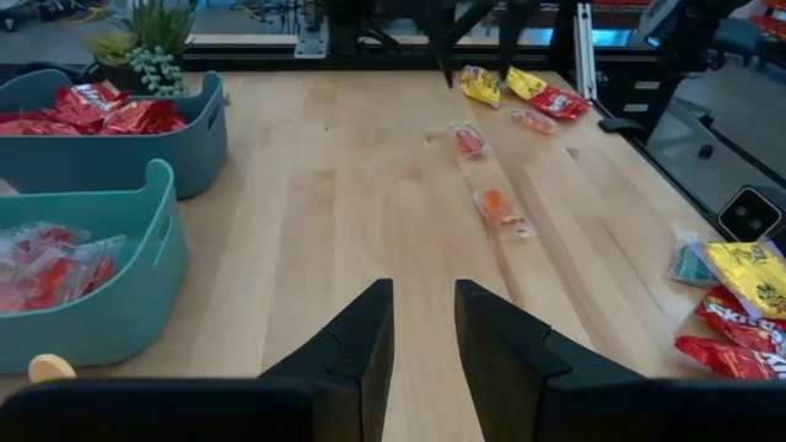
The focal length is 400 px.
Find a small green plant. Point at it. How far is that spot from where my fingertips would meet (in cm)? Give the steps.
Where the fingertips would meet: at (433, 295), depth ~ 11.0 cm
Small green plant: at (111, 44), depth ~ 48.7 cm
Forward = object depth - fingertip depth = 48.7 - 11.0 = 37.7 cm
Right of the fingertips ~ -36.3 cm
Down from the fingertips ~ -24.3 cm
Total distance = sqrt(forward**2 + right**2 + down**2) = sqrt(37.7**2 + (-36.3)**2 + (-24.3)**2) = 57.7 cm
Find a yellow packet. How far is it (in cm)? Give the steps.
Location: (479, 80)
Edges: (461, 76), (499, 92)
Span in the image = sqrt((499 - 461)**2 + (92 - 76)**2) = 41 px
Physical span ~ 6.2 cm
Distance from the camera = focal length * physical span / span in the image = 400 * 6.2 / 41 = 60.5 cm
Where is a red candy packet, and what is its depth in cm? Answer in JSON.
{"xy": [732, 361], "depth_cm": 24.6}
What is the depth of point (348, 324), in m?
0.075
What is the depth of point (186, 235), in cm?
35.5
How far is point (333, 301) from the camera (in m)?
0.307
